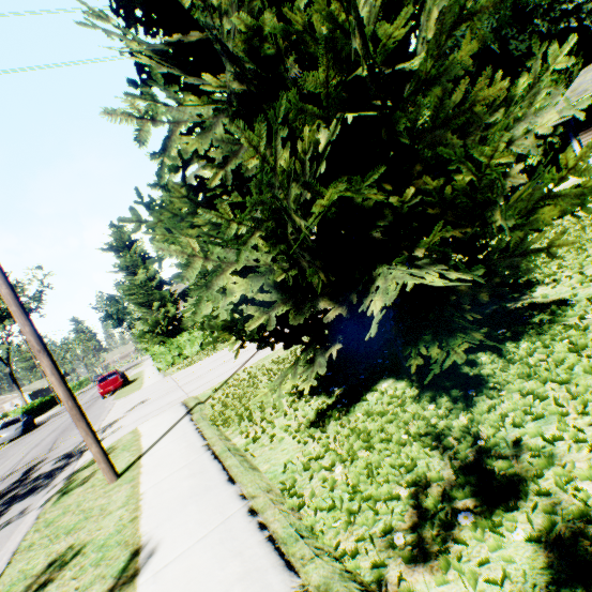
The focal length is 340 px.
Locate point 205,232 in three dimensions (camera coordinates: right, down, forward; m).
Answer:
(-0.95, -0.65, 3.65)

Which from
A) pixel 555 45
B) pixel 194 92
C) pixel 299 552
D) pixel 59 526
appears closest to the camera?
pixel 299 552

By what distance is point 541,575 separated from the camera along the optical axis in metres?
1.77

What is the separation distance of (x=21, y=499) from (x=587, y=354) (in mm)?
11674

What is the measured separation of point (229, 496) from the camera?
12.5ft

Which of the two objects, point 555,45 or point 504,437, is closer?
point 504,437

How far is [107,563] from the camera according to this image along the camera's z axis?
3.61 meters

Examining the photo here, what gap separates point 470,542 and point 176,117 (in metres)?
4.17

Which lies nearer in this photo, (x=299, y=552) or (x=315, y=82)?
(x=299, y=552)

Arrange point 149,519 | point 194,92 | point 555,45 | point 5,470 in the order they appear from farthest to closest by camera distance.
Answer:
point 5,470, point 194,92, point 149,519, point 555,45

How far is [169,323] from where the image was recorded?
2860cm

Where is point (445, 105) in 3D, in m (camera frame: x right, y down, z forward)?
(1.27, -1.60, 2.97)

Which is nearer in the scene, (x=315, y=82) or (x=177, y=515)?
(x=315, y=82)

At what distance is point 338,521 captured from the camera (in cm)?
275

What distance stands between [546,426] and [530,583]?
1409 mm

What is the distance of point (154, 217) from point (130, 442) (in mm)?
6655

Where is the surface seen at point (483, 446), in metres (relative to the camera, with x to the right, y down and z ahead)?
(1.58, 1.28, 2.82)

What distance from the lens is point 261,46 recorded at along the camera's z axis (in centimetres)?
321

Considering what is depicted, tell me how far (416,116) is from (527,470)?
3075 mm

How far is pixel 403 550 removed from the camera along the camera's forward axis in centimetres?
228

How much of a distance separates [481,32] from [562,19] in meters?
44.4

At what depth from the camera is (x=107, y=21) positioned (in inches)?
160

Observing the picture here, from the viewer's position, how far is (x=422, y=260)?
3340 millimetres
